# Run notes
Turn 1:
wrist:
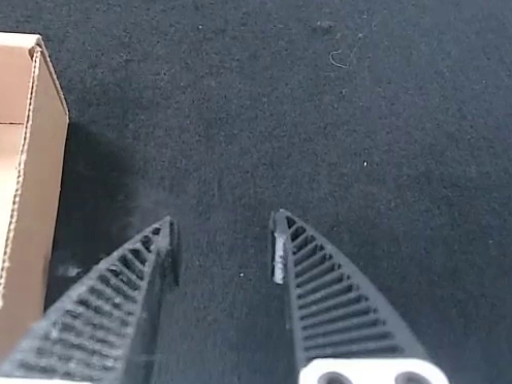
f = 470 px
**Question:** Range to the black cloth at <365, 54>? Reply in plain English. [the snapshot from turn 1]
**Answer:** From where the picture was taken, the black cloth at <365, 54> is about 24.8 cm away.

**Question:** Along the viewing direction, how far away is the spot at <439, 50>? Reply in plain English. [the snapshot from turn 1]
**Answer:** The spot at <439, 50> lies at roughly 25.5 cm from the camera.

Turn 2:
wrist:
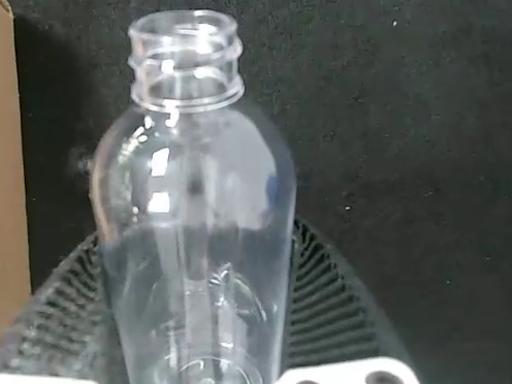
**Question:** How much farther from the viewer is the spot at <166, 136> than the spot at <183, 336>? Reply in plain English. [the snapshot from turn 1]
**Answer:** From the camera, the spot at <166, 136> is more distant than the spot at <183, 336> by 3.4 cm.

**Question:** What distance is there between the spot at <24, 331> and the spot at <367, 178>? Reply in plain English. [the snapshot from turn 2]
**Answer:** Measured point to point, the spot at <24, 331> and the spot at <367, 178> are 13.5 cm apart.

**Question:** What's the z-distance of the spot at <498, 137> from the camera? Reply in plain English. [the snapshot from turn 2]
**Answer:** From the lens, the spot at <498, 137> is about 18.9 cm away.

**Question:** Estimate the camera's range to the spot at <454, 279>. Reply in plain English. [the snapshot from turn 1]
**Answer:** Measured from the camera, the spot at <454, 279> is 20.1 cm away.

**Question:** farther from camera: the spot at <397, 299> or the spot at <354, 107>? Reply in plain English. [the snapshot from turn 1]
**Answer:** Out of the spot at <397, 299> and the spot at <354, 107>, the one further from the camera is the spot at <354, 107>.

